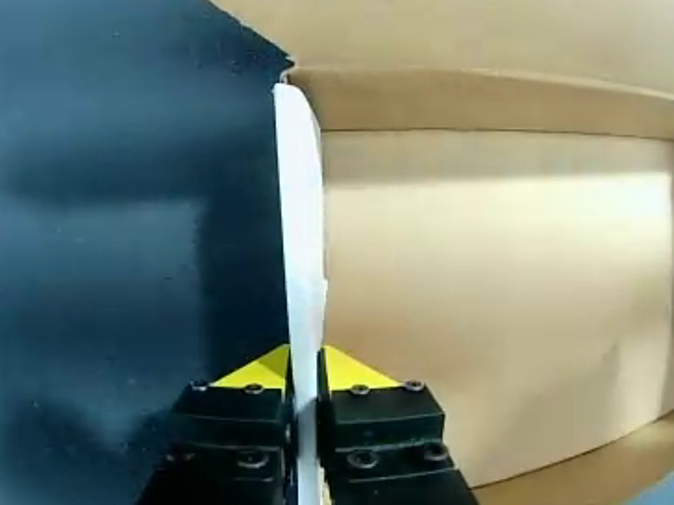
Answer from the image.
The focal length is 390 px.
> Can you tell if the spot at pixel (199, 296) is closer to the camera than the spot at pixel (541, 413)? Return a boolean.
True
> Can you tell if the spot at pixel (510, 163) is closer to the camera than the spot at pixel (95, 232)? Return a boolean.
False
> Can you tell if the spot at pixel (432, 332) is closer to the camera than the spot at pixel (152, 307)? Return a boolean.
False
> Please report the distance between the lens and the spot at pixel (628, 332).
13.6 centimetres.
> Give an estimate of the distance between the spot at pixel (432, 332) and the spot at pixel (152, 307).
9.6 centimetres.
